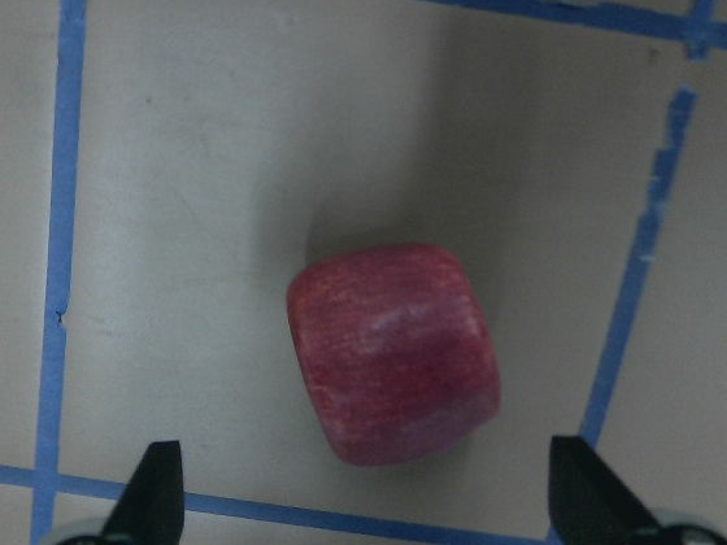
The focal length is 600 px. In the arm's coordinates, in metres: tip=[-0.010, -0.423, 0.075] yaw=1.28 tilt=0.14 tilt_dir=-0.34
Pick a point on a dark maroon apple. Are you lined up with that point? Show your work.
Dark maroon apple: pixel (394, 347)
Spot straight below the gripper: (353, 379)
Error right in the image: about 0.013 m
Error up in the image: about 0.011 m
Image right, in the arm's axes = (cos(yaw), sin(yaw)) = (cos(1.28), sin(1.28)) = (0.287, 0.958)
Image up, in the arm's axes = (-sin(yaw), cos(yaw)) = (-0.958, 0.287)
Move = error right * image right + error up * image up = 0.013 * (0.287, 0.958) + 0.011 * (-0.958, 0.287) = (-0.007, 0.016) m
New position = tip + move = (-0.010, -0.423) + (-0.007, 0.016) = (-0.017, -0.407) m
Distance to move = sqrt((-0.007)^2 + 0.016^2) = 0.017 m
Lined up (within 0.02 m)? 0.017 < 0.02, so yes
